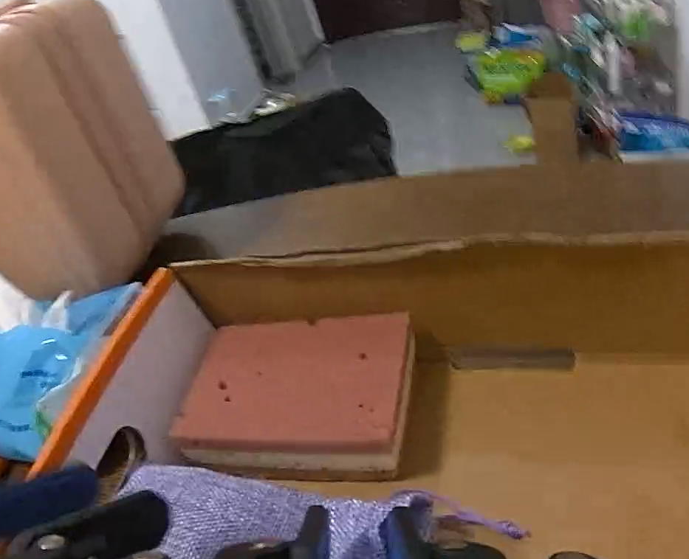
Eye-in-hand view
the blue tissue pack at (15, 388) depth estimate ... 0.26m
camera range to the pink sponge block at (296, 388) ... 0.23m
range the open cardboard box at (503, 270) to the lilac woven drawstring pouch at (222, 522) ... 0.15m
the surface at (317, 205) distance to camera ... 0.43m
